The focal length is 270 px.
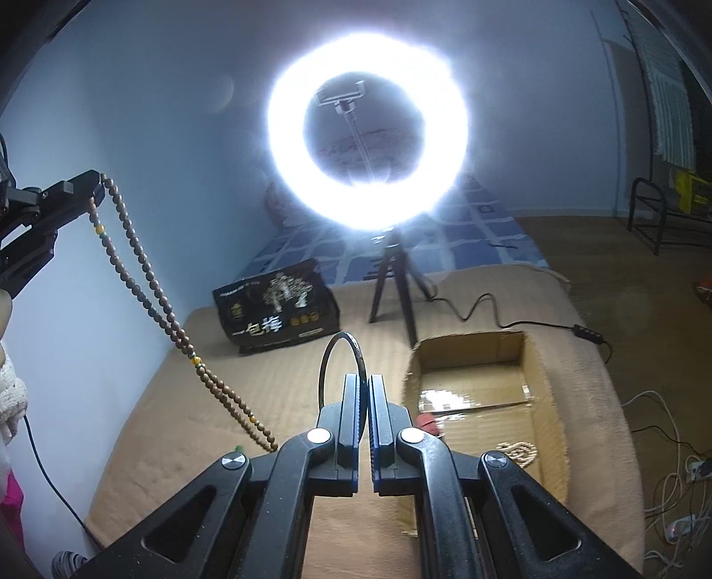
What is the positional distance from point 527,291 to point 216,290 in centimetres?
64.1

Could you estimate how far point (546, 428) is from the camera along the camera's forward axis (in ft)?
0.81

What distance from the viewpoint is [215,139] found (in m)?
0.83

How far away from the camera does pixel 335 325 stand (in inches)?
20.96

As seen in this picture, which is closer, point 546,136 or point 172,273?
point 172,273

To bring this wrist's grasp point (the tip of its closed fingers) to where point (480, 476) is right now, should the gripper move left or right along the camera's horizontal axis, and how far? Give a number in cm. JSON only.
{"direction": "right", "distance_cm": 3.3}

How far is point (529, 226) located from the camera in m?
1.37

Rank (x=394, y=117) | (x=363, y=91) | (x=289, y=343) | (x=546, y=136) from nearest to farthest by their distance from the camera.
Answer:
(x=363, y=91) < (x=394, y=117) < (x=289, y=343) < (x=546, y=136)

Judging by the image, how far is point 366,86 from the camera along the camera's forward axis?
0.25 metres

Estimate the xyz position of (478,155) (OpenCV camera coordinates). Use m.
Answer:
(0.710, -0.905, 1.319)

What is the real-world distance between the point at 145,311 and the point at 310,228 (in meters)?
0.76

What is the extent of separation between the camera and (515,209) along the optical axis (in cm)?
146.6

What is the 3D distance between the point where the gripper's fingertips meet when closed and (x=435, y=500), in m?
0.08

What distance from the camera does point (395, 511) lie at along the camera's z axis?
0.840ft

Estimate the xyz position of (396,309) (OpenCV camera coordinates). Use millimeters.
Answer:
(78, 1, 552)

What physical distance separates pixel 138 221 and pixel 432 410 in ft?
2.77

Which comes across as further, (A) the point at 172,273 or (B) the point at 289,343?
(A) the point at 172,273

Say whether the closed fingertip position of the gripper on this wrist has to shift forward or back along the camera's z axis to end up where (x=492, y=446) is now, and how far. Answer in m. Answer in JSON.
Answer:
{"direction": "forward", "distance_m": 0.150}

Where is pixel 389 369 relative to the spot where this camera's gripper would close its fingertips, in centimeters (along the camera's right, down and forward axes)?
(4.9, 6.1, 30.8)

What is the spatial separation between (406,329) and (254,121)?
1.29 m

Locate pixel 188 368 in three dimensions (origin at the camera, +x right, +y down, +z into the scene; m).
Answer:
(-0.414, 0.144, 0.567)

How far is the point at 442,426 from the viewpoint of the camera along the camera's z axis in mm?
325

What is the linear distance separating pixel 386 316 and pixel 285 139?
37.3cm

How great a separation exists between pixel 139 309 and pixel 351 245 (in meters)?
0.69

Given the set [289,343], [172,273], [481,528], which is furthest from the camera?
[172,273]

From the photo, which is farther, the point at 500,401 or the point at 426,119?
the point at 500,401

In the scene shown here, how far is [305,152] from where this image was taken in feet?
1.13
